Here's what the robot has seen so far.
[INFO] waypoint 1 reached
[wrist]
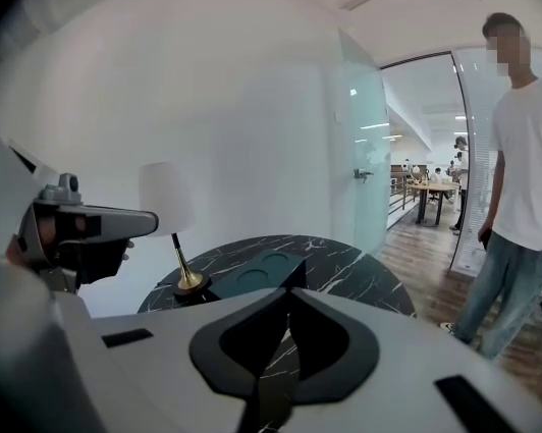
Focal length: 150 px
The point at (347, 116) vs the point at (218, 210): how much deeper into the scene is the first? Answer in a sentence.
The depth of the point at (347, 116) minus the depth of the point at (218, 210) comes out to 31.8 centimeters.
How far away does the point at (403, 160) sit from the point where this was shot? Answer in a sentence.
Looking through the camera, the point at (403, 160) is about 227.5 centimeters away.
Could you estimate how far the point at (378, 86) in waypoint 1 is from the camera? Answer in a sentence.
The point at (378, 86) in waypoint 1 appears at a camera distance of 111.5 centimeters.
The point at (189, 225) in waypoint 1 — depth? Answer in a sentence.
Looking through the camera, the point at (189, 225) in waypoint 1 is about 38.2 centimeters away.
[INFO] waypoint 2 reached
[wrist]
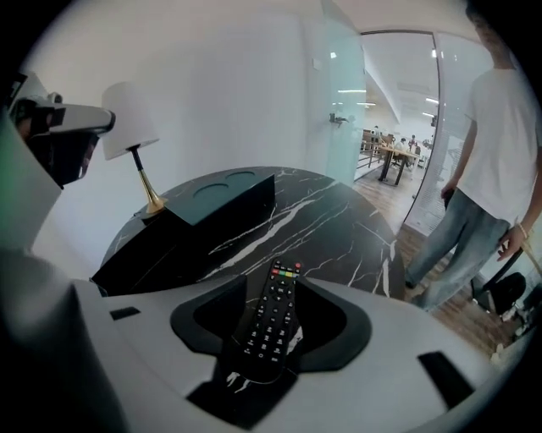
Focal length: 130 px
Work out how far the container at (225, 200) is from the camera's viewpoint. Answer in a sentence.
Measured from the camera, the container at (225, 200) is 22.4 centimeters away.
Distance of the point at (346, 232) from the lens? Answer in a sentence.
From the viewpoint of this photo, the point at (346, 232) is 23.2 centimeters away.
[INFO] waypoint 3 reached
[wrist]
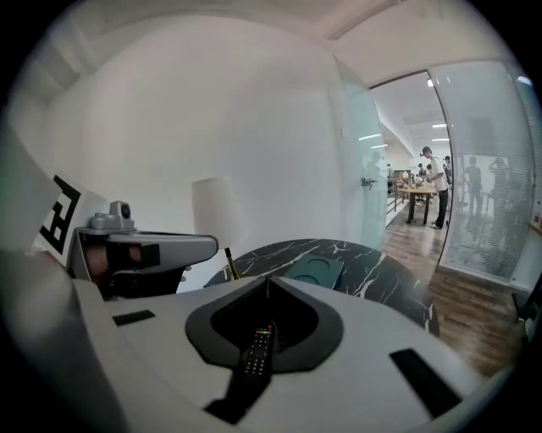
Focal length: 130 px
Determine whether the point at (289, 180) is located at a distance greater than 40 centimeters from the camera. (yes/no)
yes
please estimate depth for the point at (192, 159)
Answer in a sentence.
The camera sees the point at (192, 159) at a depth of 50.6 centimeters.
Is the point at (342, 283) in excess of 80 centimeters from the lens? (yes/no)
no
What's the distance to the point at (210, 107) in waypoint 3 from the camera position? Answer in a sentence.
Along the camera's viewing axis, the point at (210, 107) in waypoint 3 is 49.4 centimeters out.
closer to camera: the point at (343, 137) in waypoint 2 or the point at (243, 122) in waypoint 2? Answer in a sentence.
Of the point at (343, 137) in waypoint 2 and the point at (243, 122) in waypoint 2, nearest the camera position is the point at (243, 122) in waypoint 2.
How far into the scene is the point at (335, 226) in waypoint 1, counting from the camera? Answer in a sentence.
The point at (335, 226) in waypoint 1 is at a depth of 116.6 centimeters.
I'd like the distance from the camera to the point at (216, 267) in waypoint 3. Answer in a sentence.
The camera is separated from the point at (216, 267) in waypoint 3 by 57.5 centimeters.
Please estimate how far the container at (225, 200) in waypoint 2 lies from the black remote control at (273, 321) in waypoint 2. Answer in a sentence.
A string stretched from the container at (225, 200) in waypoint 2 to the black remote control at (273, 321) in waypoint 2 would measure 20.0 centimeters.
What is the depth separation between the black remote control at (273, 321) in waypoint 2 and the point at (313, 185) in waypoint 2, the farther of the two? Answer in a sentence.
Taking the black remote control at (273, 321) in waypoint 2 as the reference, the point at (313, 185) in waypoint 2 is farther away by 30.6 centimeters.
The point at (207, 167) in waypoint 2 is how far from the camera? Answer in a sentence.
The scene depth at the point at (207, 167) in waypoint 2 is 58.8 centimeters.
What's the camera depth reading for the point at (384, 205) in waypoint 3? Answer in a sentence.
The point at (384, 205) in waypoint 3 sits 129.4 centimeters from the camera.
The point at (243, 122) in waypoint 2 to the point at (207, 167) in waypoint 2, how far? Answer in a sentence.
The point at (243, 122) in waypoint 2 and the point at (207, 167) in waypoint 2 sit about 30.5 centimeters from each other.
